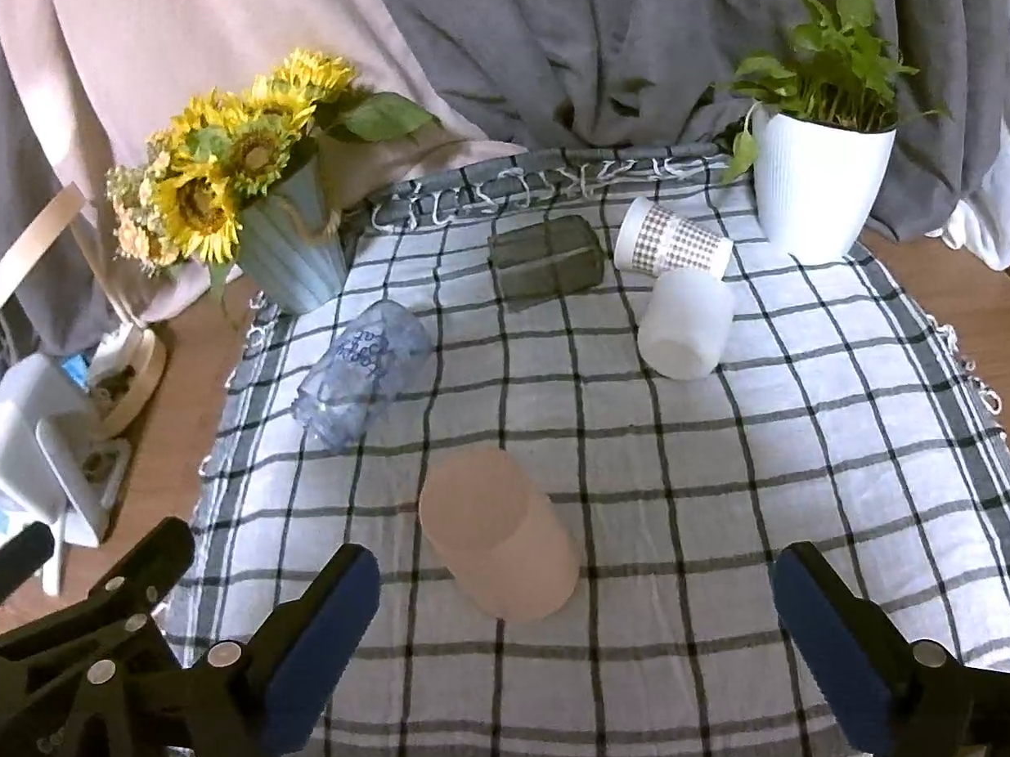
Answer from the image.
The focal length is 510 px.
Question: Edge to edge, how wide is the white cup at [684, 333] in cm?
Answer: 6.3 centimeters.

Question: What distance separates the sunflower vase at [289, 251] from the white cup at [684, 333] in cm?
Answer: 39.1 centimeters.

